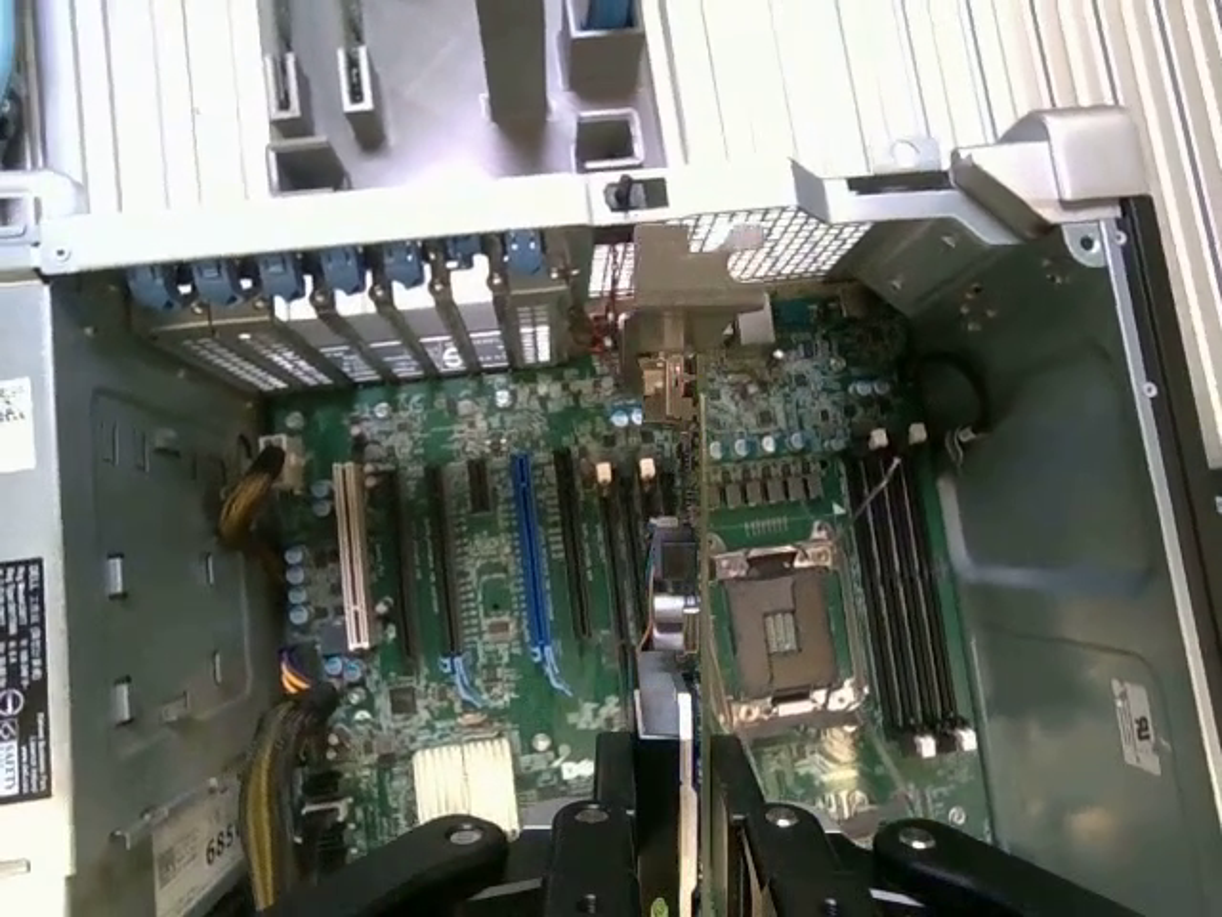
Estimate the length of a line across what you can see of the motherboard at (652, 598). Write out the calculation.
Physical size ≈ 31.7 cm
Endpoints: (284, 648), (946, 559)
Apparent size = √((946 - 284)² + (648 - 559)²) = 668 px
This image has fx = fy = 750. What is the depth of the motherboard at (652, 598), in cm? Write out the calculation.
Distance from the camera = focal length · physical size / apparent size = 750 · 31.7 / 668 = 35.6 cm
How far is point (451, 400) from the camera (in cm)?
37.0
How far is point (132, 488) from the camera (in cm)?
24.9
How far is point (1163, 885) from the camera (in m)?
0.250
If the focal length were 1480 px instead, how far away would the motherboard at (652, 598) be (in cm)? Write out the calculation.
Distance from the camera = focal length · physical size / apparent size = 1480 · 31.7 / 668 = 70.2 cm
